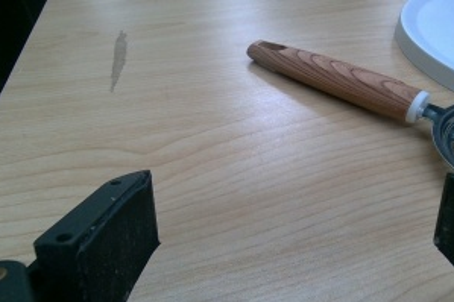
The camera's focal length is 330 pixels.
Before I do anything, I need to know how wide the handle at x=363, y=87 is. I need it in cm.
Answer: 2.0 cm
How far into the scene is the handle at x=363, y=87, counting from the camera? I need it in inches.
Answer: 7.1 in
